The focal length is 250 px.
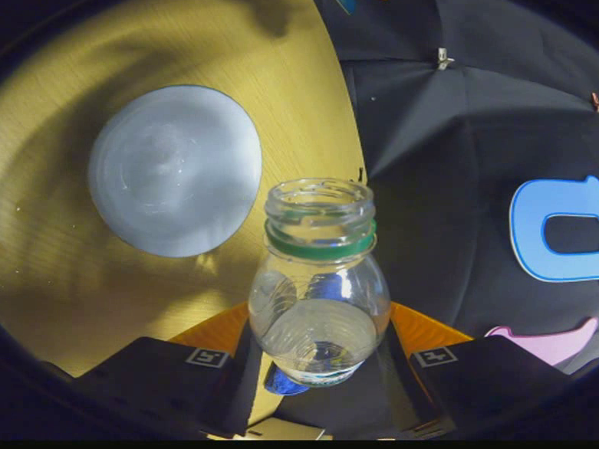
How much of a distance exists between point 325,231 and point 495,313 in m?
0.46

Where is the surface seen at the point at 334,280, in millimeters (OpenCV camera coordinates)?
(13, 24, 94)

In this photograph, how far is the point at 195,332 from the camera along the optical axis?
0.10m

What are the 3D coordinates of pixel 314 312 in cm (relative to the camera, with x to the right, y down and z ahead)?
(0.6, 4.0, 9.5)

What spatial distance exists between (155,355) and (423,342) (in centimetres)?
10.8

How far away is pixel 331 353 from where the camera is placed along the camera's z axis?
0.312 feet

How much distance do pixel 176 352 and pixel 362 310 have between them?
0.253 ft

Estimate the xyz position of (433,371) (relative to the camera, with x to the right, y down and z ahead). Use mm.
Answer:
(44, 56, 61)

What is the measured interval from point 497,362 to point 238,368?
3.78 inches

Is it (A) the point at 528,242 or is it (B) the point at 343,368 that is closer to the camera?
(B) the point at 343,368

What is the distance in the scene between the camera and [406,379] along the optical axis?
0.223 feet

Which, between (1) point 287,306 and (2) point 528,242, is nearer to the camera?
(1) point 287,306

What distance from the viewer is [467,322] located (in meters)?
0.36

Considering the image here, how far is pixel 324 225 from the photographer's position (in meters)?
0.09

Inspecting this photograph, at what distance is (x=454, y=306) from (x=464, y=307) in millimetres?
21

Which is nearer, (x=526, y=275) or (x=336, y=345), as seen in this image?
(x=336, y=345)

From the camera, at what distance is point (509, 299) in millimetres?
322

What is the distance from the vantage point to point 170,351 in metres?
0.07

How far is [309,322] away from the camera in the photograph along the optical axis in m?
0.10

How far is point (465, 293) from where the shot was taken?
397 millimetres

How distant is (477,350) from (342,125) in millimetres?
404
